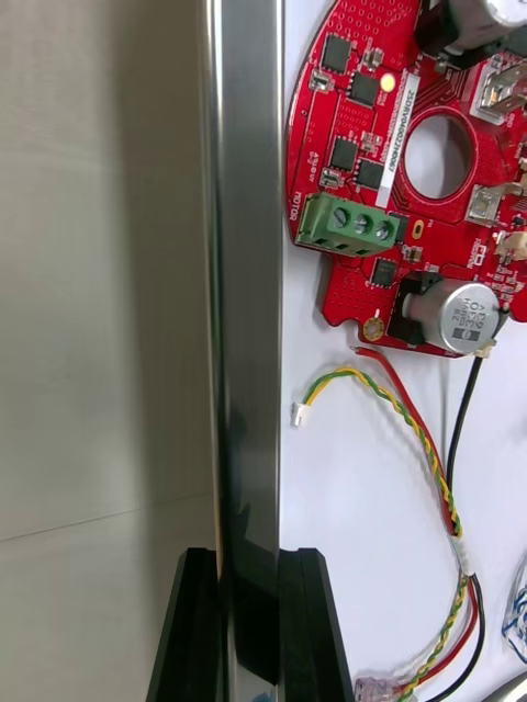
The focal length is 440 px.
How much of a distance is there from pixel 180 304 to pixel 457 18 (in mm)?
98

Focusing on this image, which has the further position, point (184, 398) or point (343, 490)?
point (343, 490)

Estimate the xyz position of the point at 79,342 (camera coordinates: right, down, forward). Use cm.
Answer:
(-4.4, -0.2, 10.9)

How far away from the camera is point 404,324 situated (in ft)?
0.43

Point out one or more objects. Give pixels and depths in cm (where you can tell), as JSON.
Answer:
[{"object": "black cable", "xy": [467, 405]}, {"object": "round red circuit board", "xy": [352, 110], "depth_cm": 11.3}]

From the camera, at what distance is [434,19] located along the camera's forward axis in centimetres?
10.7

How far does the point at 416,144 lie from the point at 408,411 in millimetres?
87

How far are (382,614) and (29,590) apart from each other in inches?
5.37

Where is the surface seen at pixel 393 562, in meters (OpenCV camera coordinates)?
(0.056, 0.084, 0.172)

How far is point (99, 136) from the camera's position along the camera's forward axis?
98 millimetres

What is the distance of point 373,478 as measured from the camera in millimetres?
156

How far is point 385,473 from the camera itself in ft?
0.52

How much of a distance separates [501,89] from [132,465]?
15.0 cm

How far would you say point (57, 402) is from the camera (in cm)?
11.1

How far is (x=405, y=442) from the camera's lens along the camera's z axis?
157 mm

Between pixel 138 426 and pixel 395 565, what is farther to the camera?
pixel 395 565

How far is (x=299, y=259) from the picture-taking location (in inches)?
4.83
